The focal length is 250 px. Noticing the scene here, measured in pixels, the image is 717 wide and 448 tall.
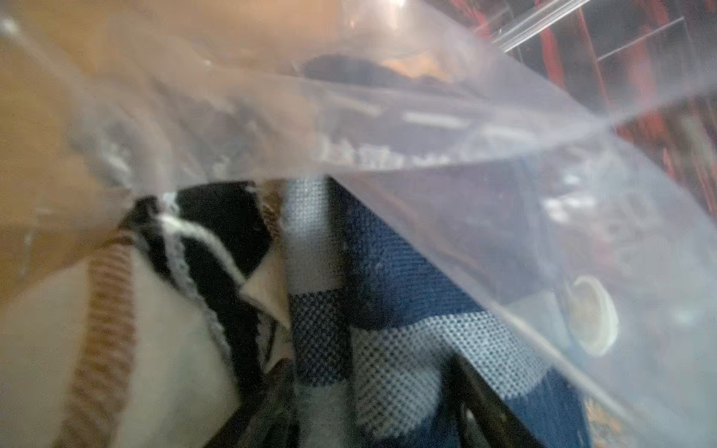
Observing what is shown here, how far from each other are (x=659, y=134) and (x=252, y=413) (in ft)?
2.318

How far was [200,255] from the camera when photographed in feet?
0.302

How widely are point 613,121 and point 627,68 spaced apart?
8.7cm

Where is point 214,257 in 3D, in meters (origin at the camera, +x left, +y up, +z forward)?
(0.057, -0.011, 0.094)

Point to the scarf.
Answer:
(388,271)

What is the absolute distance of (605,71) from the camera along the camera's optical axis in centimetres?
47.9

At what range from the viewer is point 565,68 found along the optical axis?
51.5 cm

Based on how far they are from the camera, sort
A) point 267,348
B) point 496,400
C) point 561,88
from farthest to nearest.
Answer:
point 561,88 → point 267,348 → point 496,400

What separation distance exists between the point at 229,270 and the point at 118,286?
31 mm

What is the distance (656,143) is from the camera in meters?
0.453

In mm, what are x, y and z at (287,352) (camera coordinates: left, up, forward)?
(31, -48, 101)

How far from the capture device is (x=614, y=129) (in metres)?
0.484

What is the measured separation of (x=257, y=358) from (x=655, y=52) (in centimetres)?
72.7

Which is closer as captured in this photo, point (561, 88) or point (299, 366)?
point (299, 366)

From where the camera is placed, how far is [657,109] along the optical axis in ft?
1.468

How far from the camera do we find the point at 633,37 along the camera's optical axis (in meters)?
0.451

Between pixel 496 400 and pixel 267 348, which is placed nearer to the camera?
pixel 496 400

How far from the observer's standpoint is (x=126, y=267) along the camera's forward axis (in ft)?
0.272
